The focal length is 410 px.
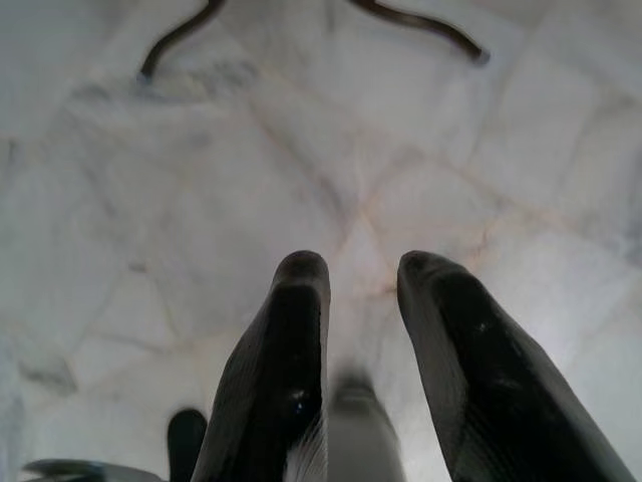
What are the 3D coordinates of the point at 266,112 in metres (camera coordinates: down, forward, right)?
(-0.237, 0.765, -0.105)

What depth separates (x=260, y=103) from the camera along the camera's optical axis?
774 mm

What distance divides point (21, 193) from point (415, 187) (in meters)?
0.799

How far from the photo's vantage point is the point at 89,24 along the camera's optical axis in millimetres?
871

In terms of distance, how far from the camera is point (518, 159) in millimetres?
678

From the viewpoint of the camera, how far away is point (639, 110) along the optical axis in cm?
68.9

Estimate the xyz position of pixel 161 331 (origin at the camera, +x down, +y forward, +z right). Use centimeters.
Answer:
(16.0, 69.2, -27.6)

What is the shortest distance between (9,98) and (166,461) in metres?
0.816

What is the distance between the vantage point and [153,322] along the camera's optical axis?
69.7 centimetres

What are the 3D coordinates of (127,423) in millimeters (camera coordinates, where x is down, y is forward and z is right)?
(307, 672, -324)

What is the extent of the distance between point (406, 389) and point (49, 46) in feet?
3.295

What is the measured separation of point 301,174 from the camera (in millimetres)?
717

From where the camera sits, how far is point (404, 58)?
0.761 meters

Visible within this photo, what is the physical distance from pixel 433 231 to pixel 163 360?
1.651ft

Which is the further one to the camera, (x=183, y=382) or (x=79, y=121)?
(x=79, y=121)

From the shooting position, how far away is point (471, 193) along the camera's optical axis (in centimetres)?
67.4

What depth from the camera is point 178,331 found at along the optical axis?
68.7 centimetres

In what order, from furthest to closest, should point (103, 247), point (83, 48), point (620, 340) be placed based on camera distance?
point (83, 48), point (103, 247), point (620, 340)

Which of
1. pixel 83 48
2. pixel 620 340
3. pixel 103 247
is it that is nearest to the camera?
pixel 620 340

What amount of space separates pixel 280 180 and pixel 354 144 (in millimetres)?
147

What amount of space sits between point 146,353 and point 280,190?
1.186 feet

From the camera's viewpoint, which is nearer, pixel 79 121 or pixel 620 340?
pixel 620 340

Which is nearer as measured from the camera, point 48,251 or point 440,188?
point 440,188
